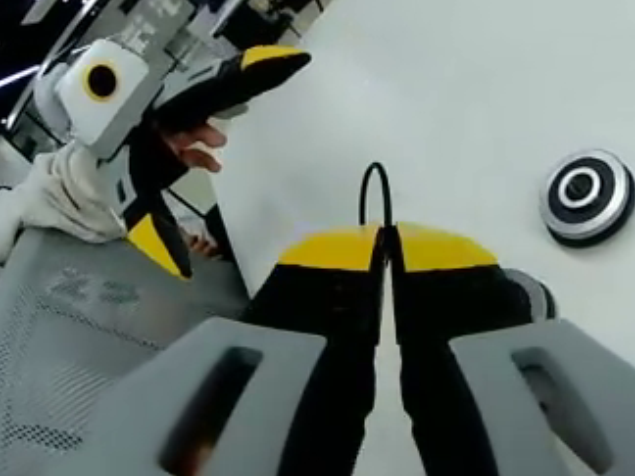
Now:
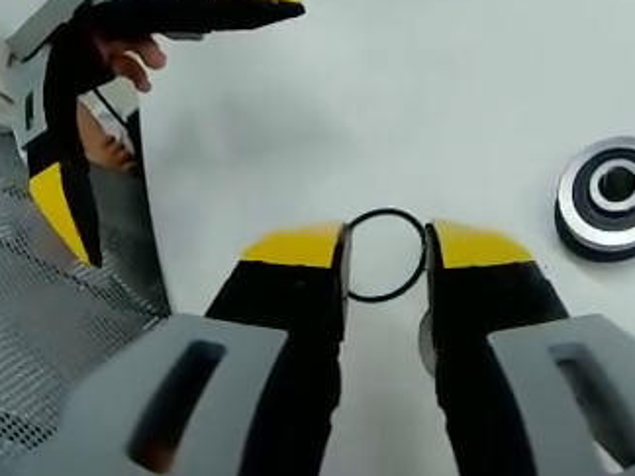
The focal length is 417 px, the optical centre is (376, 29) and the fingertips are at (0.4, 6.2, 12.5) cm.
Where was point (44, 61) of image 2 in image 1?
[125, 157]
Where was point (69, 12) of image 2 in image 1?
[137, 117]
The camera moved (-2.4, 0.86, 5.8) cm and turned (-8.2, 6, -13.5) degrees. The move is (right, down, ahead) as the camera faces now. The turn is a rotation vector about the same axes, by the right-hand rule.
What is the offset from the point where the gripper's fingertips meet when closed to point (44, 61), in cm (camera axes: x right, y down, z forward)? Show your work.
Same point in image 1: (125, 157)
Lens distortion: too large to triangulate
Depth by eye ≈ 16.7 cm
Right of the camera ≈ -17.5 cm
Down from the camera ≈ 1.7 cm
Offset = (right, down, depth) - fingertips = (-17.5, 1.7, 16.7) - (0.4, 6.2, 12.5) = (-17.9, -4.5, 4.2) cm
Between the fingers? no
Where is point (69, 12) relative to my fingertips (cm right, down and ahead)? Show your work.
Same point in image 1: (137, 117)
Lens distortion: too large to triangulate
Depth by eye ≈ 18.7 cm
Right of the camera ≈ -17.2 cm
Down from the camera ≈ -1.0 cm
Offset = (right, down, depth) - fingertips = (-17.2, -1.0, 18.7) - (0.4, 6.2, 12.5) = (-17.6, -7.2, 6.2) cm
Between the fingers? no
